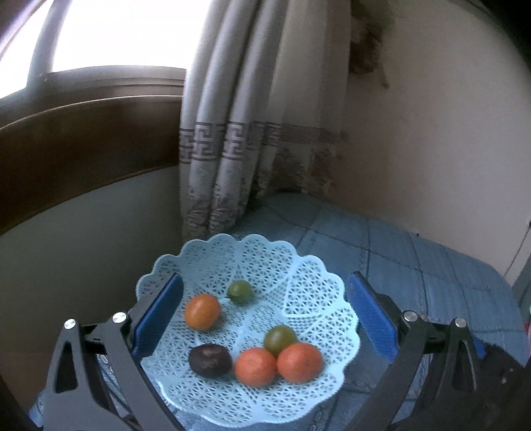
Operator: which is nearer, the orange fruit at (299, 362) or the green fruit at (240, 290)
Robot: the orange fruit
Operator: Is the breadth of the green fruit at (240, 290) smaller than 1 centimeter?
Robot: no
